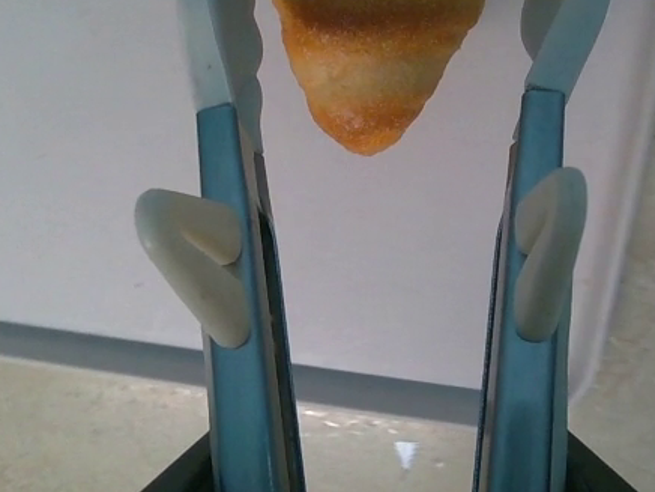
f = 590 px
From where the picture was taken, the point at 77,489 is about 11.0 inches away.
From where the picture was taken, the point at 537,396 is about 2.8 inches away.
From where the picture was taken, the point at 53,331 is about 10.0 inches away.
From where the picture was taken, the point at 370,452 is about 9.5 inches away.
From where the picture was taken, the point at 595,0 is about 3.6 inches away.
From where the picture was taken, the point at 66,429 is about 10.7 inches away.
